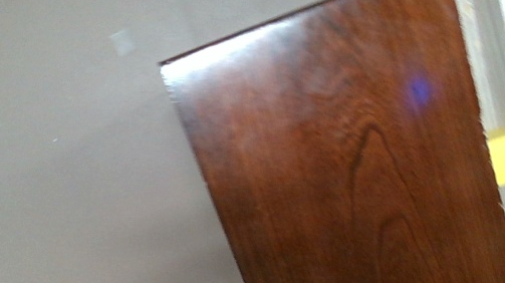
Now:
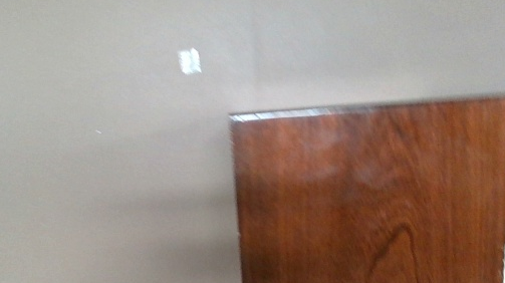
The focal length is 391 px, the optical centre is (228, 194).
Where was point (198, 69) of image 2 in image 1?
[133, 47]
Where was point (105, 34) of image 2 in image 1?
[32, 40]
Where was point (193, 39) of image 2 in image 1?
[120, 19]
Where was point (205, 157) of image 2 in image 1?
[167, 133]
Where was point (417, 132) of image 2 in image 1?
[353, 24]
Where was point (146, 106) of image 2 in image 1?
[94, 100]
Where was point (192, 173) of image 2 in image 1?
[159, 153]
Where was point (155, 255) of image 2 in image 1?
[148, 247]
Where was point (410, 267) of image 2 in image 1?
[390, 167]
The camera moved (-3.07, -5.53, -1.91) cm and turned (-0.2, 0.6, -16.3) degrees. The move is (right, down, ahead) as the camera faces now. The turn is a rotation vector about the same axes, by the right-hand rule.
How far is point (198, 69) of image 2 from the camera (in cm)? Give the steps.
In image 1: (133, 47)
Lens distortion: small
Without the rotation = (133, 47) rotated by (0.2, -0.6, 16.3) degrees = (174, 24)
Parallax in y = 24 - 69 = -45 px
Pixels from centre = 24 - 194 = -170 px
Depth = (focal length * move down - pixels from centre * move ahead) / parallax = (391 * (-5.53) - (-170) * (-1.91)) / (-45) = (-2162.23 - 324.7) / (-45) = -2486.93 / (-45) = 55.3 cm
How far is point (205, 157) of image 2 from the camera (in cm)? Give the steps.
In image 1: (167, 133)
Lens distortion: small
Without the rotation = (167, 133) rotated by (0.2, -0.6, 16.3) degrees = (183, 116)
Parallax in y = 116 - 157 = -41 px
Pixels from centre = 116 - 194 = -78 px
Depth = (focal length * move down - pixels from centre * move ahead) / parallax = (391 * (-5.53) - (-78) * (-1.91)) / (-41) = (-2162.23 - 148.98) / (-41) = -2311.21 / (-41) = 56.4 cm
